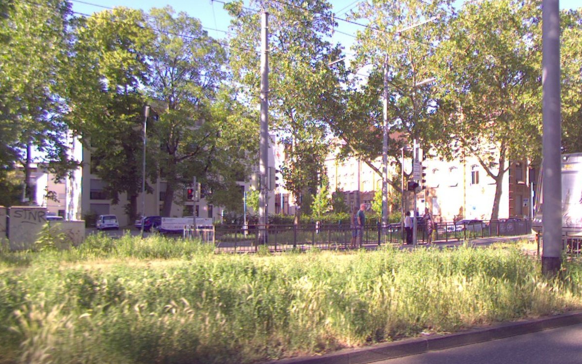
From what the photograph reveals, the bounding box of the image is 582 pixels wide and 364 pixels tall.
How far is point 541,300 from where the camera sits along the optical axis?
6349mm

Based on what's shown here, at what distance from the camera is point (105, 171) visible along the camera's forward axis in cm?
5180

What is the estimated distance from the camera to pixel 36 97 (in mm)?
24768

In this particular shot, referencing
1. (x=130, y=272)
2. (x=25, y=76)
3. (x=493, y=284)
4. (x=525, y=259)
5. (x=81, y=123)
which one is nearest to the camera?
(x=130, y=272)

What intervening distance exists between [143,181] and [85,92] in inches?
1289

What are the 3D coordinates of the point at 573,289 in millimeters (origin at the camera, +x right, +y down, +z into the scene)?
(4327, 1578, 7007)

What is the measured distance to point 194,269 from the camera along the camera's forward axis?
5.54 m

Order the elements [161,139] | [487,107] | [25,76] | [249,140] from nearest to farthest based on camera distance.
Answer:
[25,76] → [249,140] → [487,107] → [161,139]

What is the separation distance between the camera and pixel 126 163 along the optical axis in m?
52.6

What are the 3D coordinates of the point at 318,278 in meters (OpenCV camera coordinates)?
(0.36, 1.17, 5.99)

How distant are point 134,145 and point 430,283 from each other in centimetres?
5319

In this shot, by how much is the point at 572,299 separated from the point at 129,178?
51.1m

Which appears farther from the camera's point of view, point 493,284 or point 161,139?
point 161,139

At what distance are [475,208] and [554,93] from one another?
193 ft

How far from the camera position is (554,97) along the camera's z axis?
850 cm

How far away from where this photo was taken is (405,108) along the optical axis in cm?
3711

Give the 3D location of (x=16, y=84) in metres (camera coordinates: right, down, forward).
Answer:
(-10.81, -3.69, 20.34)

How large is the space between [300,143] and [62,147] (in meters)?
12.9

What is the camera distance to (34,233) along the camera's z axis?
13.0 meters

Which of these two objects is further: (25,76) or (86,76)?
(86,76)

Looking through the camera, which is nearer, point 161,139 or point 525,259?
point 525,259

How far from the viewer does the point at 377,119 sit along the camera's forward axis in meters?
39.1

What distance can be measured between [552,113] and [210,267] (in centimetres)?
663
